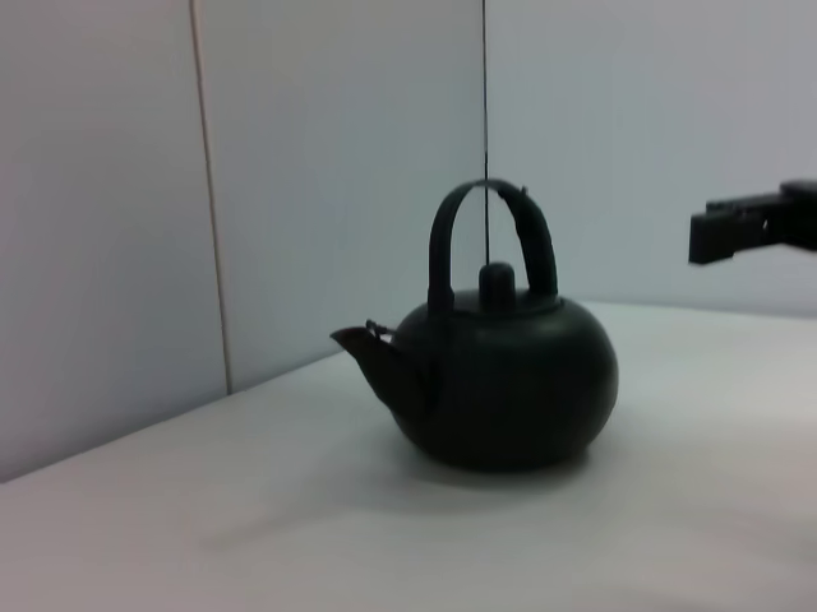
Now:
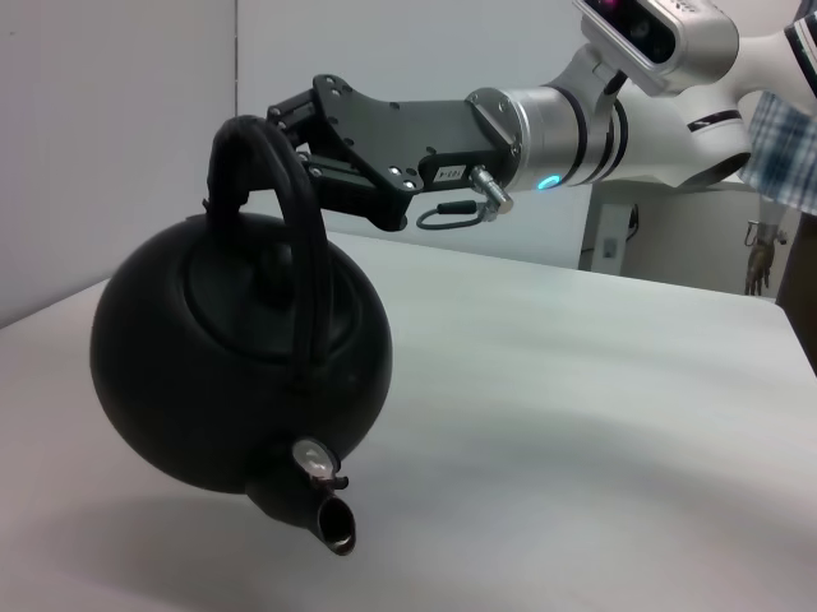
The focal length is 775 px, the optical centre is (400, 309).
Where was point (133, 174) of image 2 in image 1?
[390, 247]
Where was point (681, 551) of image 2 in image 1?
out of view
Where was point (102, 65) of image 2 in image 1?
[362, 144]
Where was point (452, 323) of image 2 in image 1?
[732, 377]
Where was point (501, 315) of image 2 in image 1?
[795, 369]
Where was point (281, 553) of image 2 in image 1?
[529, 585]
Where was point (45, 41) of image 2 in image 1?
[312, 121]
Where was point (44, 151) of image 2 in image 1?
[310, 221]
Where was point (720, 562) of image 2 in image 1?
out of view
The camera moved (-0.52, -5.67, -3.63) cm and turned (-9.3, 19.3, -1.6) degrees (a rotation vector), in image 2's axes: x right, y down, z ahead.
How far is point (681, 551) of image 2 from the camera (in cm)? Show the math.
Match in image 1: out of view, so can't triangulate
Depth ≈ 39.5 cm
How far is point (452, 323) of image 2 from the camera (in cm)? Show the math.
Match in image 1: (732, 377)
Lens distortion: small
Corrected for the turn = (732, 377) rotated by (9.3, -19.3, 1.6) degrees = (452, 254)
Disparity in y = 254 - 323 = -69 px
Pixels from centre = 254 - 309 = -55 px
Depth = (focal length × move down - pixels from centre × move ahead) / disparity = (775 × (-5.67) - (-55) × (-3.63)) / (-69) = (-4394.25 - 199.65) / (-69) = -4593.9 / (-69) = 66.6 cm
